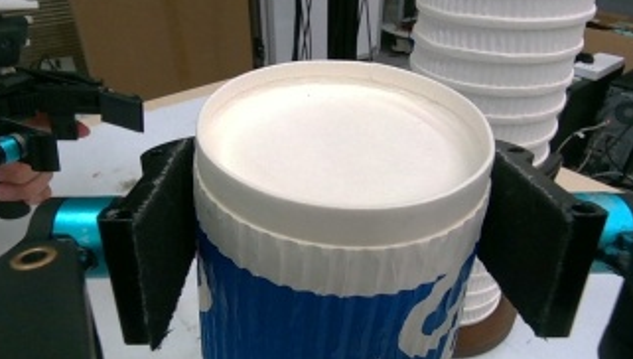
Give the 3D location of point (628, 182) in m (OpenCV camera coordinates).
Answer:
(1.111, 0.011, 1.572)

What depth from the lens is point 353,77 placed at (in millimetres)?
107

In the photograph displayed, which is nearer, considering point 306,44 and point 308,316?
point 308,316

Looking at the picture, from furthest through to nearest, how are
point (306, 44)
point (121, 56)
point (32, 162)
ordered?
1. point (121, 56)
2. point (306, 44)
3. point (32, 162)

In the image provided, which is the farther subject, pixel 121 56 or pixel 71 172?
pixel 121 56

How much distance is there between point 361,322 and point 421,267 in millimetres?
14

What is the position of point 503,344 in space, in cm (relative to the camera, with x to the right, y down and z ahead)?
(12.1, 10.7, 27.9)

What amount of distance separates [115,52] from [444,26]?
1888mm

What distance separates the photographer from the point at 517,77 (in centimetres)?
18.8

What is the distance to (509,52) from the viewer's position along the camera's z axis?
0.601 ft

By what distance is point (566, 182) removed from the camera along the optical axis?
0.446 m

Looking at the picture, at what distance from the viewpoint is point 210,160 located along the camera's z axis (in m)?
0.073

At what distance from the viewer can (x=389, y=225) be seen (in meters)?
0.067

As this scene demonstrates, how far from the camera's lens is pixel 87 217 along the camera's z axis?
7.7 cm

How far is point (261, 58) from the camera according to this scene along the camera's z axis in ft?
7.148

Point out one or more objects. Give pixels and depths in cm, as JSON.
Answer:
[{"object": "upturned cup", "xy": [338, 281], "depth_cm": 7.0}]

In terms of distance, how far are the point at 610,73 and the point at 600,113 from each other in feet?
0.438
